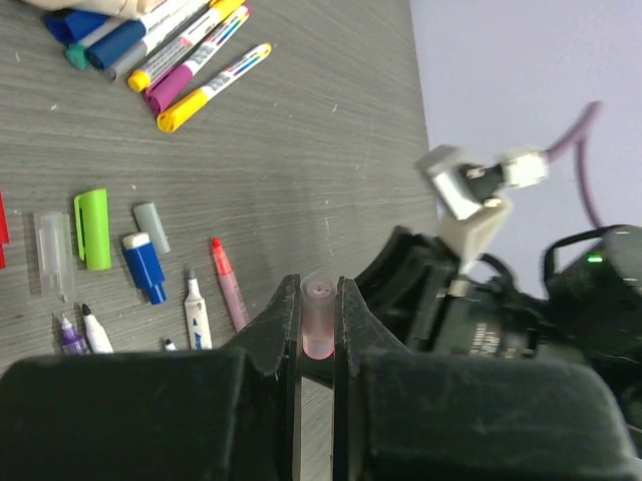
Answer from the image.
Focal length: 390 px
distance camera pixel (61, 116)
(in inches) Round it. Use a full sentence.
The camera sees pixel (61, 116) at a depth of 8 in.
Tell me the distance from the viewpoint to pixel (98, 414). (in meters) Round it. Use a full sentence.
Pixel (98, 414) appears at a camera distance of 0.03 m.
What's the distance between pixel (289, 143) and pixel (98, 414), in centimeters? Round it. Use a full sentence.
As the crow flies, pixel (289, 143) to pixel (98, 414) is 34 cm.
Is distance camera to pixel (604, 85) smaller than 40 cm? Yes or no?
no
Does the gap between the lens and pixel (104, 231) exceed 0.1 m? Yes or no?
yes
